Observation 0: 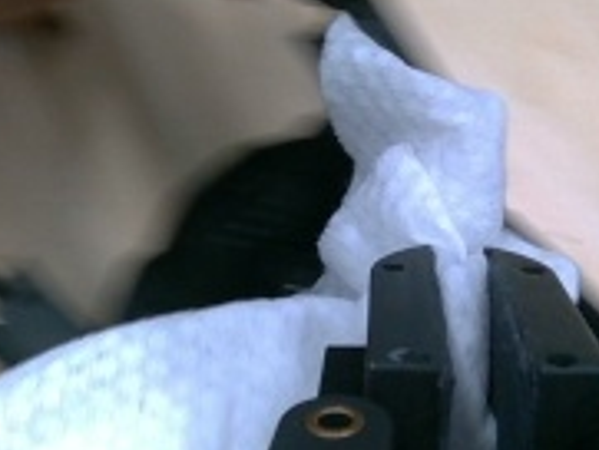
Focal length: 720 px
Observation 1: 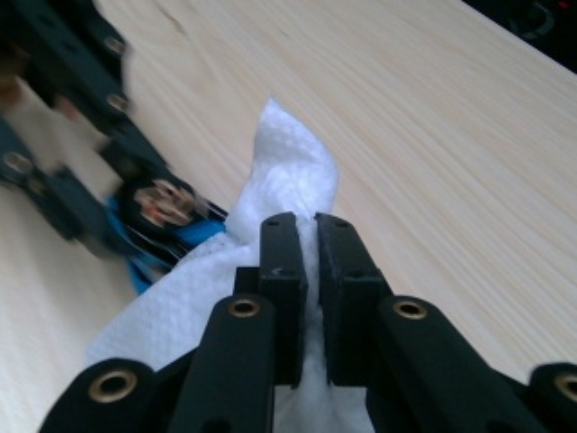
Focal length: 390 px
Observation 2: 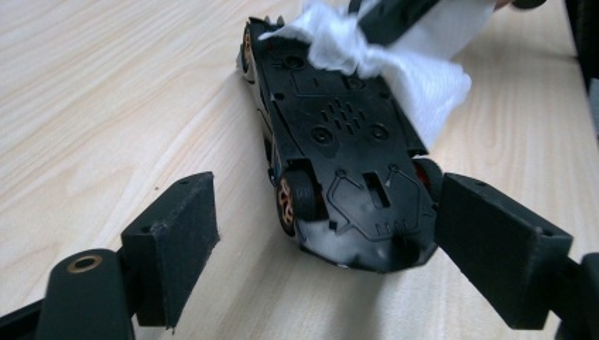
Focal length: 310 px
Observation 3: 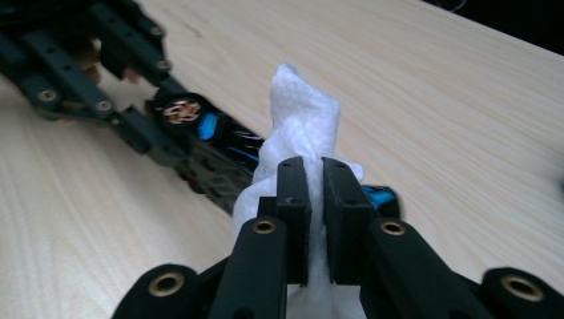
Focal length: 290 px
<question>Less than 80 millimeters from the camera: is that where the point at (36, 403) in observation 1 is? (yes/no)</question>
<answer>no</answer>
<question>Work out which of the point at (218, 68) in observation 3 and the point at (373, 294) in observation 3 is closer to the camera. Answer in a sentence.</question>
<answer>The closer one is the point at (373, 294) in observation 3.</answer>
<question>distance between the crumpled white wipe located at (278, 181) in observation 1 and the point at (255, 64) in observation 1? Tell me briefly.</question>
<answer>About 225 millimeters, straight-line.</answer>
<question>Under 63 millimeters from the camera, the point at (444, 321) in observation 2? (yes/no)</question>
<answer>no</answer>
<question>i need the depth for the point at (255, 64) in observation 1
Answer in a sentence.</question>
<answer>That's 297 millimeters.</answer>
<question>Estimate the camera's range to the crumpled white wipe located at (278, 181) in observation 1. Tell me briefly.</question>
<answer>Close to 100 millimeters.</answer>
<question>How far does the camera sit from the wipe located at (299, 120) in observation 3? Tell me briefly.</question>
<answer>Looks like 116 millimeters.</answer>
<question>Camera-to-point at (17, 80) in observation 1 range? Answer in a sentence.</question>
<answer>The camera is 165 millimeters from the point at (17, 80) in observation 1.</answer>
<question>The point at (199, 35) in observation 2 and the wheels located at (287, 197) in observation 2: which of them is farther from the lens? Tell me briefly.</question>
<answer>The point at (199, 35) in observation 2, I'd say.</answer>
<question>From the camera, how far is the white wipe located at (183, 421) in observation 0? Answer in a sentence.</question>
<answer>It's roughly 91 millimeters from the lens.</answer>
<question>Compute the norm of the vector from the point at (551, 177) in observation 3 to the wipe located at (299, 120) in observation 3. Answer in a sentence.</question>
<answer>I get 230 millimeters.</answer>
